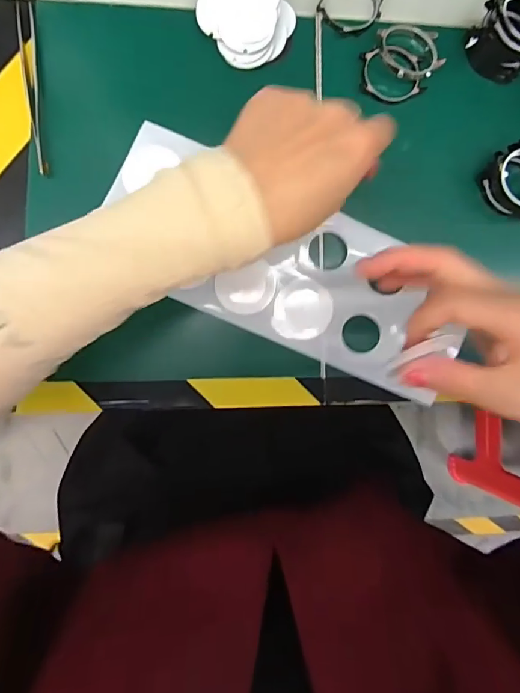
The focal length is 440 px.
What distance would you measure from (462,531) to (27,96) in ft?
4.013

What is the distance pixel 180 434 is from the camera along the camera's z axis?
17.33 inches

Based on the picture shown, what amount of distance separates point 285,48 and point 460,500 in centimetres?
118.0

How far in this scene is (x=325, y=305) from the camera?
319 mm

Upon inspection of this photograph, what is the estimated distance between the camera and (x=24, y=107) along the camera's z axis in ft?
0.964

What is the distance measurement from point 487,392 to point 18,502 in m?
1.116

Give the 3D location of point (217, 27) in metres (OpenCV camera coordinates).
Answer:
(-0.032, -0.240, 0.293)

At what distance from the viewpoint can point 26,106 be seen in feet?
0.965

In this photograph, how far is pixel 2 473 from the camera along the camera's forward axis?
3.510ft

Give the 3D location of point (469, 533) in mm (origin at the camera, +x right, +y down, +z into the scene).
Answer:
(504, 425, 1124)

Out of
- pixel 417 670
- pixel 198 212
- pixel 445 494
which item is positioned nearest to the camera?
pixel 198 212

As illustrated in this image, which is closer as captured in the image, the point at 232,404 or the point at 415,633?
the point at 415,633

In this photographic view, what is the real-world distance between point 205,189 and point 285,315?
15.2 centimetres

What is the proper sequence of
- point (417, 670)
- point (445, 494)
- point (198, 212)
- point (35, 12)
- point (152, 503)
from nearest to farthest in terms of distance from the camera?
1. point (198, 212)
2. point (417, 670)
3. point (35, 12)
4. point (152, 503)
5. point (445, 494)

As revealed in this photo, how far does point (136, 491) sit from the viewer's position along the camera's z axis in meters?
0.439

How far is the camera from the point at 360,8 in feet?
0.977

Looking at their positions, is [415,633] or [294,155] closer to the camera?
[294,155]

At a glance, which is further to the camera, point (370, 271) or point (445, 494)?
point (445, 494)

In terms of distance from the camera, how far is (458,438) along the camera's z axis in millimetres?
1110

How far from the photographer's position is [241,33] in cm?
29.2

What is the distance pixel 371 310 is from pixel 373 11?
237 mm

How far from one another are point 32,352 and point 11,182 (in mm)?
183

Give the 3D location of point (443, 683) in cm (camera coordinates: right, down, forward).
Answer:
(8.0, 13.9, 21.5)
